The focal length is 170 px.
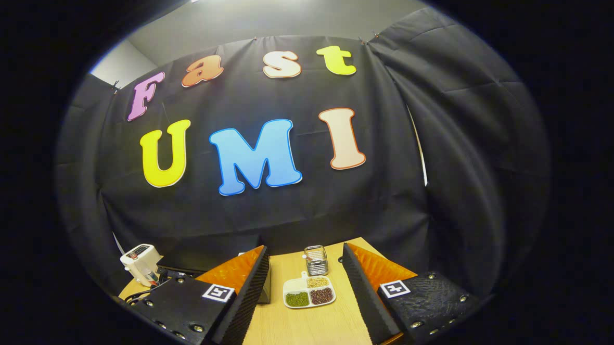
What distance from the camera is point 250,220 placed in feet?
2.076

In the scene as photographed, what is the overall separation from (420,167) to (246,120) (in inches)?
33.57

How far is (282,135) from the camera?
2.131 feet

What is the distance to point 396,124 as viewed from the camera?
710mm

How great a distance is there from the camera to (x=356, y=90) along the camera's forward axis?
70.6 cm

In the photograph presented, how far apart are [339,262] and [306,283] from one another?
0.567ft

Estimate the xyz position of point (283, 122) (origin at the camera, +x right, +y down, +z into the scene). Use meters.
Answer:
(-0.095, -0.232, 0.650)

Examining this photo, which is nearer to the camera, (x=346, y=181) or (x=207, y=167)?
(x=207, y=167)

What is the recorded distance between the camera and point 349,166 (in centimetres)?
69.8

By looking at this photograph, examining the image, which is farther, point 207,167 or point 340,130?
point 340,130

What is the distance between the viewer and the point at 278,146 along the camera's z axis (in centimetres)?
64.7

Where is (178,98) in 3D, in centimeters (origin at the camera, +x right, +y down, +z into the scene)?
(-61.0, -41.5, 54.5)

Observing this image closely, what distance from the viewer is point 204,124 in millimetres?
584

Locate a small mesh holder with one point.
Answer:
[316, 259]

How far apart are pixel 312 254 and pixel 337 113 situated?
25.93 inches

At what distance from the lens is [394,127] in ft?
2.335

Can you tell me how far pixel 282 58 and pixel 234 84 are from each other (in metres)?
0.296
